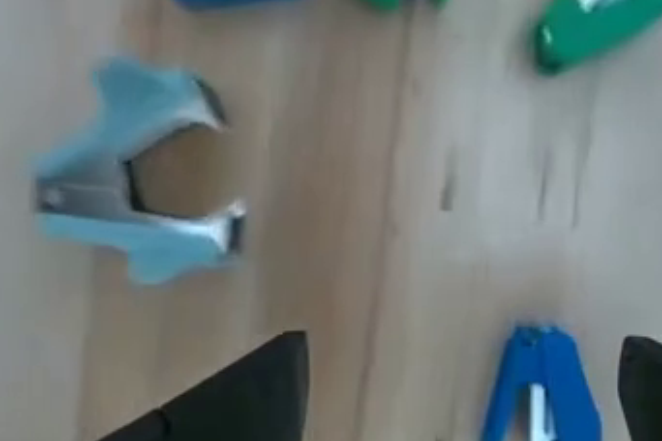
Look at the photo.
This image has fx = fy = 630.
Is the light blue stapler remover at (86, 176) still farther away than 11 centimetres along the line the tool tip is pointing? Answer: No.
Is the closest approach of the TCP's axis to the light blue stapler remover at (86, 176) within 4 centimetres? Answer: No.
